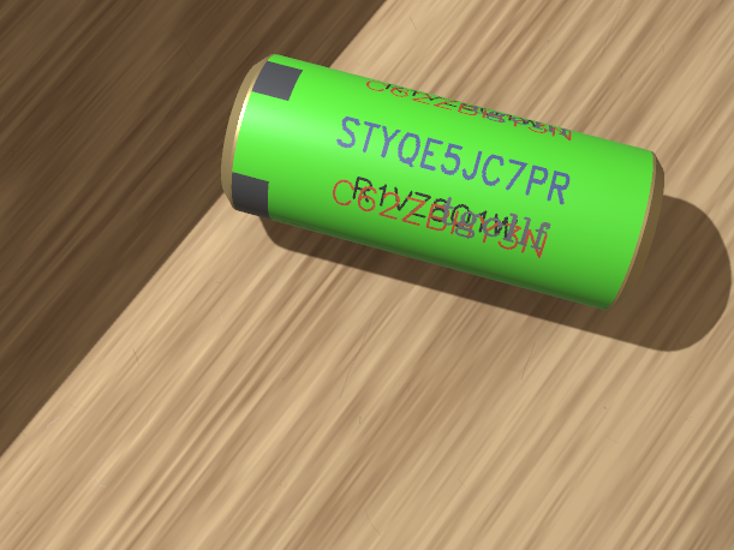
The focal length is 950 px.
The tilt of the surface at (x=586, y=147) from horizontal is 36°.
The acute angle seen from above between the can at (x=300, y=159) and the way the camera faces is 70°.
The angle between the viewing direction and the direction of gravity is 14°.
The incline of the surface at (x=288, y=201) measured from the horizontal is 63°.
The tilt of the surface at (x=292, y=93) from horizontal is 14°.
